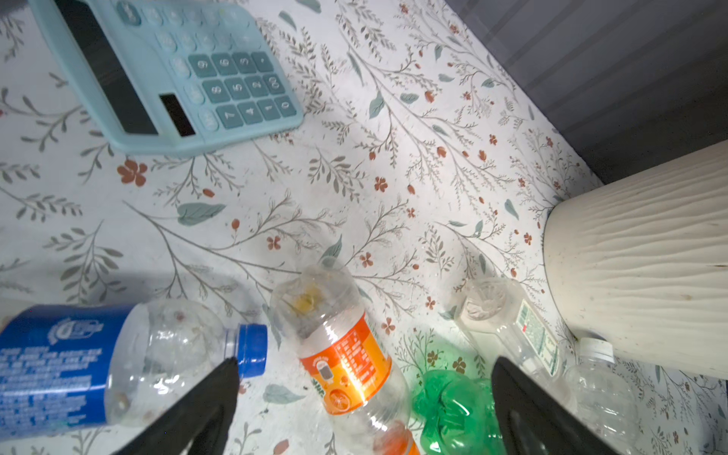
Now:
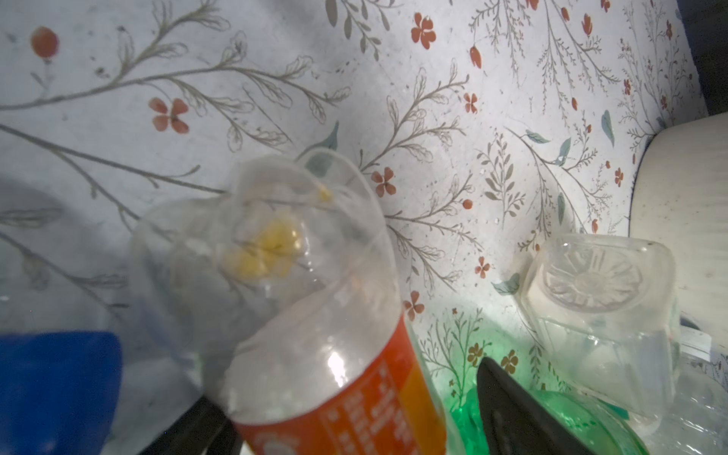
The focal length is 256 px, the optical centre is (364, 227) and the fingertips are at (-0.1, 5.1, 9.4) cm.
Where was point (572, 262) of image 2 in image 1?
[480, 294]
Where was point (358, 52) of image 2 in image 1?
[349, 201]
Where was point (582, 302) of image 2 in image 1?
[483, 315]
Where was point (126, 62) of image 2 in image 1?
[259, 225]
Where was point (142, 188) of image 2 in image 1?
[263, 273]
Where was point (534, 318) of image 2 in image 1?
[464, 331]
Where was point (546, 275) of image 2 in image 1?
[467, 304]
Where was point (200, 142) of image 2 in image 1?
[284, 252]
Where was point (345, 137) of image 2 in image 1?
[345, 240]
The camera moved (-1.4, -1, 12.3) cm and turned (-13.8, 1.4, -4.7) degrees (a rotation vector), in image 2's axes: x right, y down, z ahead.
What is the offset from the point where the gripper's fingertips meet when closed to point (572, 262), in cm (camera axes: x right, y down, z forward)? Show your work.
Match in image 1: (480, 294)
Lens distortion: small
With the camera's turn undone = (480, 294) rotated by (13.8, -1.4, 4.7) degrees = (465, 239)
Parallax in x = 465 - 572 = -107 px
Pixels from centre = 465 - 364 = 101 px
Depth = (focal length * move right - pixels from centre * move ahead) / parallax = (256 * (-1.4) - 101 * 12.3) / (-107) = (-358.4 - 1242.3) / (-107) = -1600.7 / (-107) = 15.0 cm
Right of the camera ~ 12.2 cm
Down from the camera ~ 1.9 cm
From the fingertips = (right, down, depth) - fingertips = (12.2, 1.9, 15.0) - (-0.1, 5.1, 9.4) = (12.3, -3.2, 5.6) cm
Between the fingers? no
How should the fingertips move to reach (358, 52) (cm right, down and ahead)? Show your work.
Match in image 1: (349, 201)
Lens distortion: small, but non-square pixels can throw off triangulation
Depth ~ 11.8 cm
Right of the camera ~ -0.3 cm
Down from the camera ~ -7.5 cm
From the fingertips = (right, down, depth) - fingertips = (-0.3, -7.5, 11.8) - (-0.1, 5.1, 9.4) = (-0.2, -12.6, 2.4) cm
Between the fingers? no
